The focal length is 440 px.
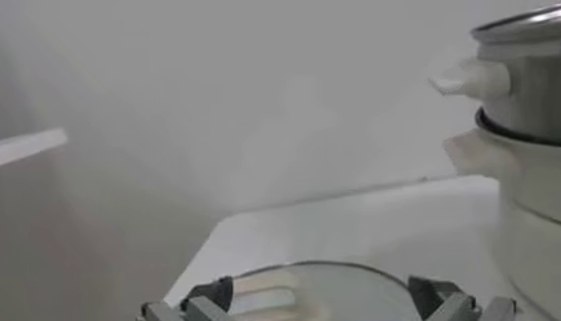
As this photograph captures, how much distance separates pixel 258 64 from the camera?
671mm

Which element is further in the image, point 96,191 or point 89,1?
point 96,191

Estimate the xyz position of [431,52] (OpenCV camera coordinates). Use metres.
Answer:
(0.214, -0.153, 0.622)

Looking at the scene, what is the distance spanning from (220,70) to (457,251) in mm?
433

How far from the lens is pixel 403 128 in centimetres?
65.8

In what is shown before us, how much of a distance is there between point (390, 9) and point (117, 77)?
432 mm

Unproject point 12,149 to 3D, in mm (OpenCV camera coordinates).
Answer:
(-273, -11, 455)

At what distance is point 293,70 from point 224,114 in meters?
0.130

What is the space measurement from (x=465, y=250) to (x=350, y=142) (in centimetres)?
27.7

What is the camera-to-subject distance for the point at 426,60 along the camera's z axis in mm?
627

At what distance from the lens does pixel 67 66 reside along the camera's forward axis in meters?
0.727

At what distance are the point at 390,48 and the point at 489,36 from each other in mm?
340

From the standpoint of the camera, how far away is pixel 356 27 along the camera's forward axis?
0.632 metres

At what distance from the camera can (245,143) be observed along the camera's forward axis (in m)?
0.708

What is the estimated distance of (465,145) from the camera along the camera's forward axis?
1.095ft

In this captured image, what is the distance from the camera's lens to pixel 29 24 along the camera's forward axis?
72.0 cm

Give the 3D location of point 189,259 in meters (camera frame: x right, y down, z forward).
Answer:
(-0.163, 0.178, 0.784)

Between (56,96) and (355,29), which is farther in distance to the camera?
(56,96)

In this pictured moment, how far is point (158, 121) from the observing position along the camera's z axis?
72.4 centimetres

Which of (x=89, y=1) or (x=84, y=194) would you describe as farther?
(x=84, y=194)

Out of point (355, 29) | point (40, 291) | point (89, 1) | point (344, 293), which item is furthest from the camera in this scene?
point (40, 291)

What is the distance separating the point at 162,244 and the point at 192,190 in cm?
12.4

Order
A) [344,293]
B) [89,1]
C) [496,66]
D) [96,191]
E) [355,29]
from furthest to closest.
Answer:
[96,191] > [89,1] > [355,29] > [344,293] > [496,66]
